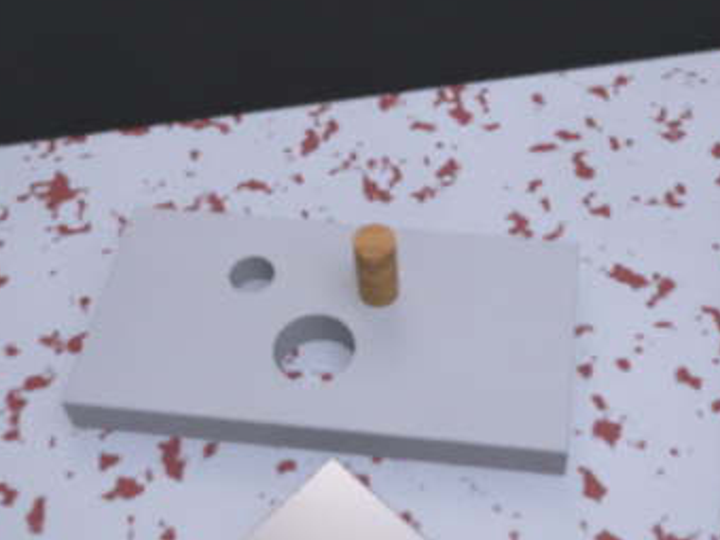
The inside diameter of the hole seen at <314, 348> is 0.023 metres.
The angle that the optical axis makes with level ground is 53°.
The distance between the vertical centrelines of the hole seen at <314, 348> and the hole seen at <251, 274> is 0.033 metres.
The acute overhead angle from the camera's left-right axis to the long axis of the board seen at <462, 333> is 9°.
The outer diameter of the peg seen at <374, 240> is 0.012 metres.
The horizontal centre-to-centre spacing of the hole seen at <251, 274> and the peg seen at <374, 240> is 0.038 metres.
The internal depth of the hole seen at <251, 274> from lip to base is 0.012 metres.
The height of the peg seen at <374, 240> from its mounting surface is 0.024 metres.
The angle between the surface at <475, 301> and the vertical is 90°.
